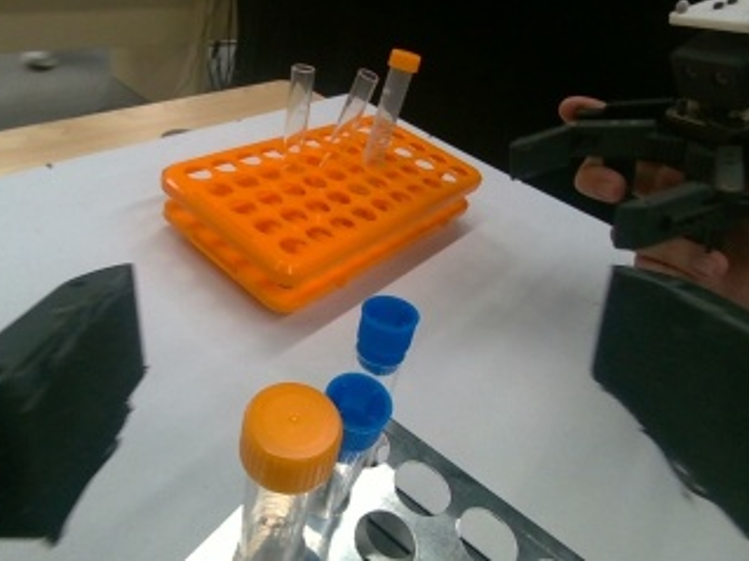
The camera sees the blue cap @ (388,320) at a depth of 0.144 m.
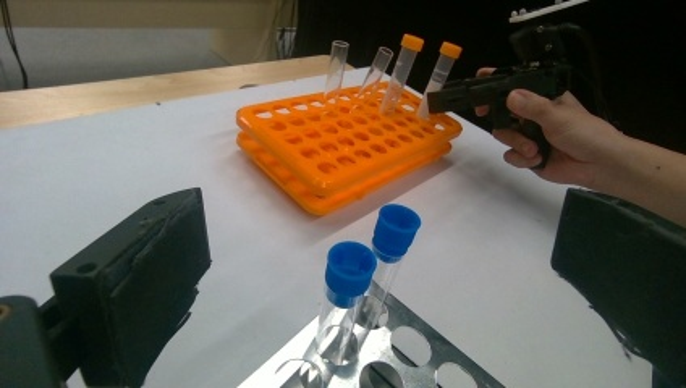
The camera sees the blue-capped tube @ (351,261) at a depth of 0.118 m.
